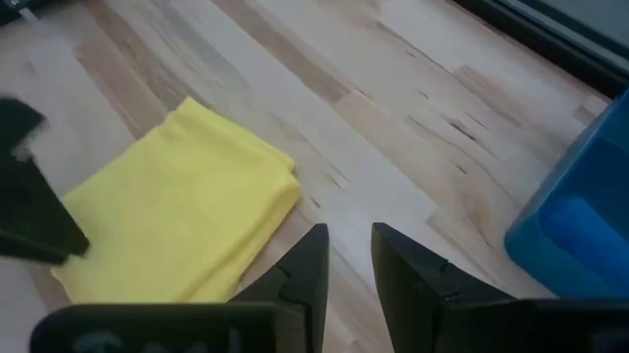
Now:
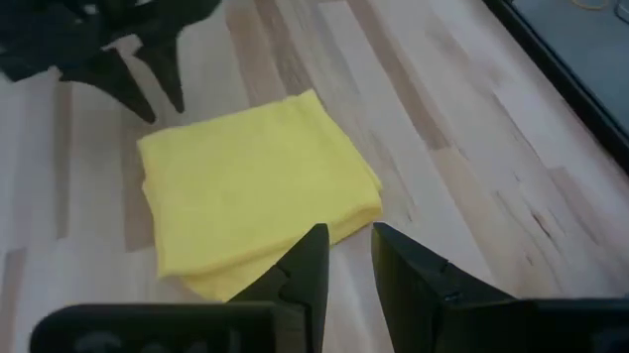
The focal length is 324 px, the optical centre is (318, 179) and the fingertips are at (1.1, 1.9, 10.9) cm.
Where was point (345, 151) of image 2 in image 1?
[244, 144]
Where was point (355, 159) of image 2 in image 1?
[257, 147]
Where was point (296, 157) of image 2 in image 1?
[198, 171]
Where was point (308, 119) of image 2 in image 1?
[197, 128]
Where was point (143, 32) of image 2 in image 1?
out of view
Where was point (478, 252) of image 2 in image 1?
[412, 186]
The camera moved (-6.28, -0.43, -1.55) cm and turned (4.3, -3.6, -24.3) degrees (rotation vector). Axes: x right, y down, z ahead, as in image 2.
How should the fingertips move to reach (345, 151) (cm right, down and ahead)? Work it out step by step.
Same point in image 1: (244, 144)
Lens distortion: small
With the camera's turn undone = (244, 144) rotated by (-4.3, 3.6, 24.3) degrees = (281, 145)
Disparity in x = 281 − 345 = -64 px
Pixels from centre = 281 − 318 = -37 px
Depth = (focal length × move right − pixels from centre × move ahead) ÷ disparity = (324 × (-6.28) − (-37) × (-1.55)) ÷ (-64) = (-2034.72 − 57.35) ÷ (-64) = -2092.07 ÷ (-64) = 32.7 cm
Right of the camera = (x − centre x) × depth ÷ focal length = (345 − 318) × 32.7 ÷ 324 = 2.7 cm
Down from the camera = (y − centre y) × depth ÷ focal length = (151 − 179) × 32.7 ÷ 324 = -2.8 cm
From the fingertips = (right, down, depth) − fingertips = (2.7, -2.8, 32.7) − (1.1, 1.9, 10.9) = (1.6, -4.7, 21.8) cm
Would the fingertips close on that exact spot? no
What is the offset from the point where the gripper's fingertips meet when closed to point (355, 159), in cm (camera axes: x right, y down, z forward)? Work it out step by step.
Same point in image 1: (257, 147)
Lens distortion: small
With the camera's turn undone = (257, 147) rotated by (-4.3, 3.6, 24.3) degrees = (291, 153)
Disparity in x = 291 − 355 = -64 px
Pixels from centre = 291 − 318 = -27 px
Depth = (focal length × move right − pixels from centre × move ahead) ÷ disparity = (324 × (-6.28) − (-27) × (-1.55)) ÷ (-64) = (-2034.72 − 41.85) ÷ (-64) = -2076.57 ÷ (-64) = 32.4 cm
Right of the camera = (x − centre x) × depth ÷ focal length = (355 − 318) × 32.4 ÷ 324 = 3.7 cm
Down from the camera = (y − centre y) × depth ÷ focal length = (159 − 179) × 32.4 ÷ 324 = -2.0 cm
From the fingertips = (right, down, depth) − fingertips = (3.7, -2.0, 32.4) − (1.1, 1.9, 10.9) = (2.6, -3.9, 21.5) cm
Would the fingertips close on that exact spot? no
